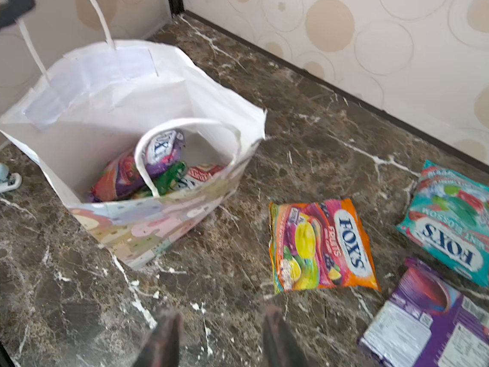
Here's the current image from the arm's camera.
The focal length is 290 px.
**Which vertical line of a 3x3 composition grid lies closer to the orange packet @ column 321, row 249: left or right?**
Right.

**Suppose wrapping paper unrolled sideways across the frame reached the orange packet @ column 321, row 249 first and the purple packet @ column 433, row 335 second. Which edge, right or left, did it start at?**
Left.

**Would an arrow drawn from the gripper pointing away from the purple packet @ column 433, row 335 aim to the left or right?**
Left.

